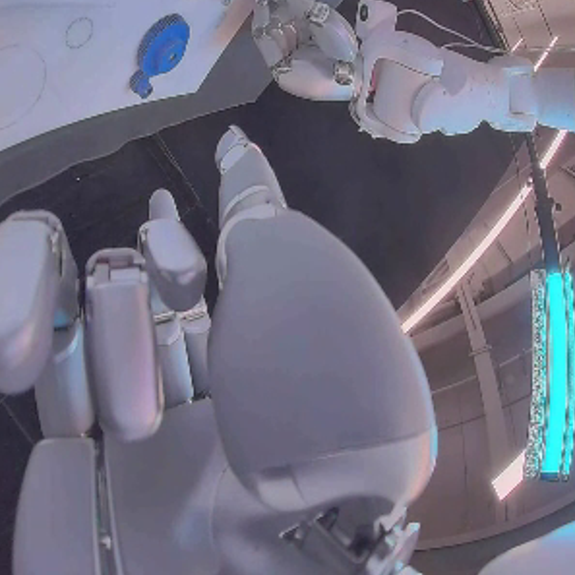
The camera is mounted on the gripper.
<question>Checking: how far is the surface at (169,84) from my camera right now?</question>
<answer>0.28 m</answer>
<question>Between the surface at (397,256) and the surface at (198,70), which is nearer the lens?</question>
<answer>the surface at (198,70)</answer>
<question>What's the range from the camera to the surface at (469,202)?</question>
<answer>1.20 m</answer>
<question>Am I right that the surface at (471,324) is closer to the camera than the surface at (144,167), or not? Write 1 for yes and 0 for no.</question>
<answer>0</answer>
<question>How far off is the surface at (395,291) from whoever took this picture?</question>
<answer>1.32 m</answer>
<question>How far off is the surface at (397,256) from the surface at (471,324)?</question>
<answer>1.95 m</answer>
